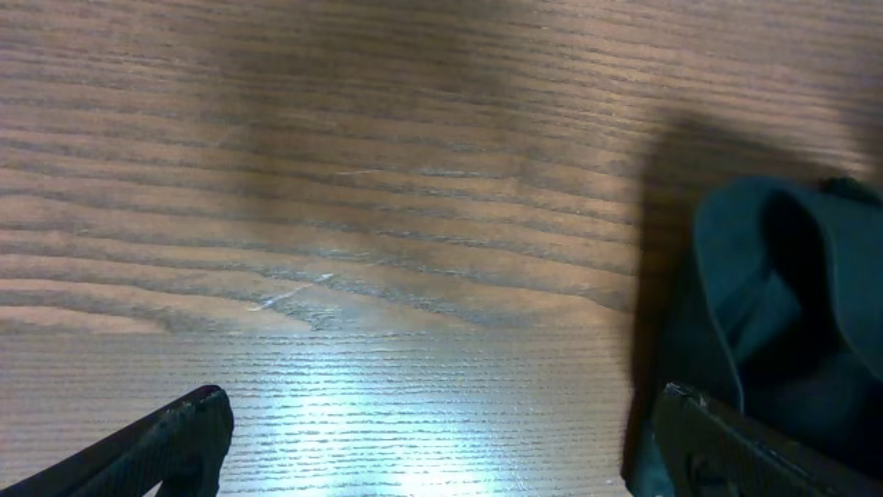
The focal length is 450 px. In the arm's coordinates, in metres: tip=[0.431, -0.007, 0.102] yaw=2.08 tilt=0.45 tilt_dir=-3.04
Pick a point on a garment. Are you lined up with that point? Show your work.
Garment: pixel (787, 304)
Going straight down, the gripper lands at: (396, 311)
Offset right in the picture ≈ 0.197 m
Offset up in the picture ≈ 0.002 m
Picture right, in the arm's axes = (cos(yaw), sin(yaw)) = (cos(2.08), sin(2.08)) = (-0.487, 0.873)
Picture up, in the arm's axes = (-sin(yaw), cos(yaw)) = (-0.873, -0.487)
Move = offset right × picture right + offset up × picture up = 0.197 × (-0.487, 0.873) + 0.002 × (-0.873, -0.487) = (-0.098, 0.171) m
Target = tip + move = (0.431, -0.007) + (-0.098, 0.171) = (0.333, 0.164) m
Length of the move = √((-0.098)² + 0.171²) = 0.197 m
Lined up (within 0.02 m)? 0.197 ≥ 0.02, so no
